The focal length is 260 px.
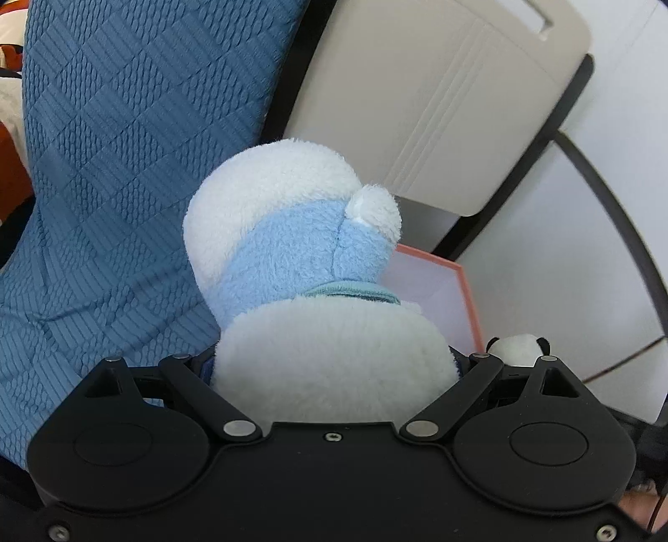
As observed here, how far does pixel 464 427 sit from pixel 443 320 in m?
0.340

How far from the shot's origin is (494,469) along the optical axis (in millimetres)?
35

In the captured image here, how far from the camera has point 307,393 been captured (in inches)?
2.76

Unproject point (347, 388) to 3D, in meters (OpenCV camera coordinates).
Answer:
(0.005, 0.034, 0.072)

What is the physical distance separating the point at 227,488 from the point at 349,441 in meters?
0.029

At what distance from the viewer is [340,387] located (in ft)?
0.235

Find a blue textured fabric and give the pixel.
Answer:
(117,166)

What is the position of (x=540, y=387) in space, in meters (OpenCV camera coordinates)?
(0.070, 0.039, 0.060)

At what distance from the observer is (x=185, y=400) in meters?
0.062

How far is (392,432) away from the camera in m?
0.054

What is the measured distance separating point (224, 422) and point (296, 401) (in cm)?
2.2

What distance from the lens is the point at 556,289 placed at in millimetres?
281

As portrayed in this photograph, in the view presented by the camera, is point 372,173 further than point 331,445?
Yes

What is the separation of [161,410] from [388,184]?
0.283 meters

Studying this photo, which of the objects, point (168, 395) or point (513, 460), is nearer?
point (513, 460)

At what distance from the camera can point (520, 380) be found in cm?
7.1

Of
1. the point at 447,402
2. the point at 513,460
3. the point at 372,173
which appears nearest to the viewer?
the point at 513,460

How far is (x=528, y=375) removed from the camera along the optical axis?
71 millimetres
